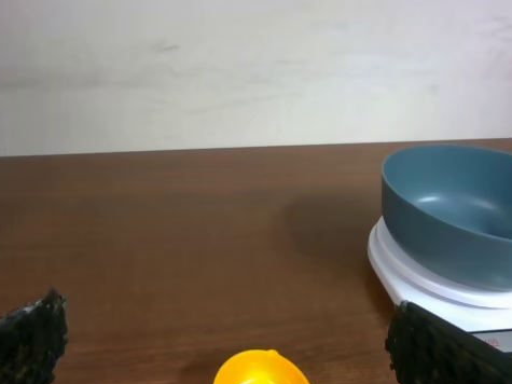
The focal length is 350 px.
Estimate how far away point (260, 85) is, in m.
0.57
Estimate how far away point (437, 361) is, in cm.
7.8
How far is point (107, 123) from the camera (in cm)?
58.8
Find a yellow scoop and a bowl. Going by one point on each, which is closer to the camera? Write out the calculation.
Yellow scoop: pixel (258, 368), depth ~ 23.2 cm
Bowl: pixel (481, 204), depth ~ 35.8 cm
Depths: 23.2 < 35.8
Closer to the camera: yellow scoop
